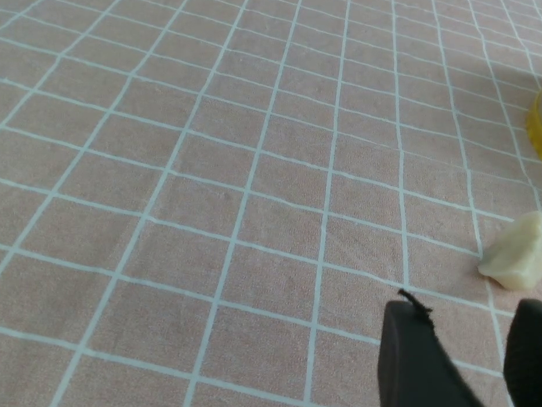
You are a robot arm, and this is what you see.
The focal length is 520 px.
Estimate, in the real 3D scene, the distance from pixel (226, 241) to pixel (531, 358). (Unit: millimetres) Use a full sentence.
From pixel (226, 241) to pixel (531, 358) it is 200 mm.
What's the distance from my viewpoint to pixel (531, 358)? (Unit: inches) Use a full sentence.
The depth of pixel (531, 358) is 4.1 in.
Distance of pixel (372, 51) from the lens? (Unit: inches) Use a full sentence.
In this image, the depth of pixel (372, 51) is roughly 20.3 in.
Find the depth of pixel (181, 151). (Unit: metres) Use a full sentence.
Pixel (181, 151) lies at roughly 0.334 m from the camera.
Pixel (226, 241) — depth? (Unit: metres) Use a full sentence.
Seen from the camera, pixel (226, 241) lies at a depth of 0.289 m.
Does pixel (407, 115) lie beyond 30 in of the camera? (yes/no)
No.
